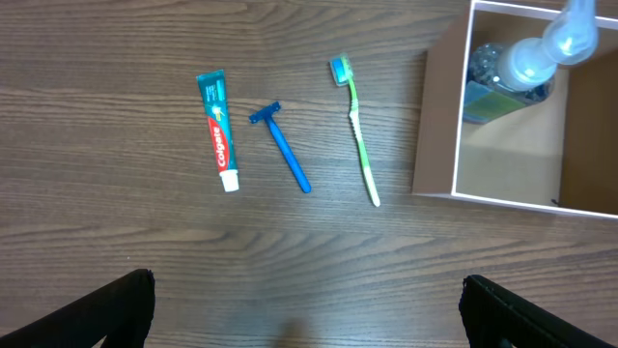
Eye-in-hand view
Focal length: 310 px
Q1. What's the 3D distance point (x=387, y=224) to point (x=51, y=132)?
A1. ~42.1 cm.

Q2. At which pixel can you see the table, and how far away, in centimeters? Don't guess: give 'null' if it isn't shown.
A2. (x=146, y=243), 36.9 cm

